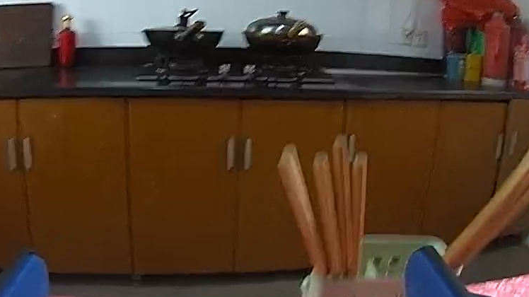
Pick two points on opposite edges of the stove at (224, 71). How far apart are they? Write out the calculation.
Physical span: about 78.7 cm
Opposite edges: (144, 71), (327, 73)
Span in pixels = sqrt((327 - 144)^2 + (73 - 71)^2) = 183 px
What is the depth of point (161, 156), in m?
1.487
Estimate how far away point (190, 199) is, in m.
1.540
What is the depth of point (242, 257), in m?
1.625
